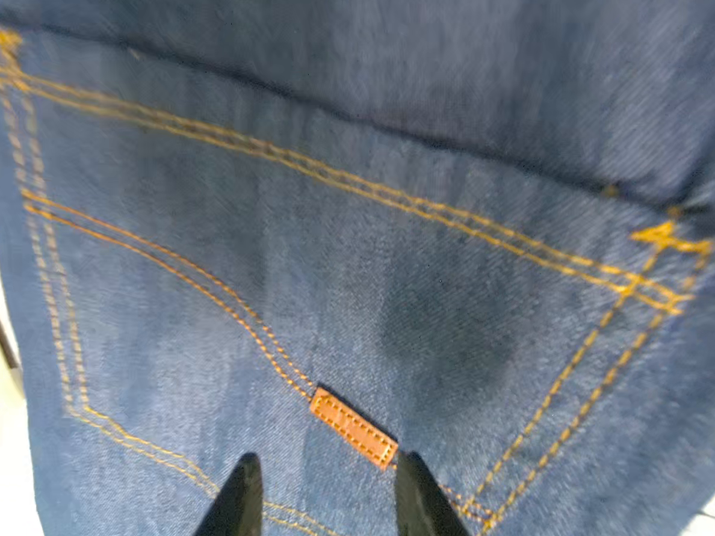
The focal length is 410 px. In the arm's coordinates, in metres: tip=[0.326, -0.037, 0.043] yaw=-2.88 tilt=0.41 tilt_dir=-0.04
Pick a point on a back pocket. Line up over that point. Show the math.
Back pocket: pixel (358, 275)
Going straight down, the gripper lands at: (366, 379)
Gap right in the image ≈ -0.002 m
Gap up in the image ≈ 0.034 m
Image right, in the arm's axes = (cos(yaw), sin(yaw)) = (cos(-2.88), sin(-2.88)) = (-0.966, -0.259)
Image up, in the arm's axes = (-sin(yaw), cos(yaw)) = (0.259, -0.966)
Move = gap right × image right + gap up × image up = -0.002 × (-0.966, -0.259) + 0.034 × (0.259, -0.966) = (0.011, -0.032) m
New position = tip + move = (0.326, -0.037) + (0.011, -0.032) = (0.337, -0.069) m
Length of the move = √(0.011² + (-0.032)²) = 0.034 m
Lined up to begin with (within 0.02 m)? 0.034 ≥ 0.02, so no
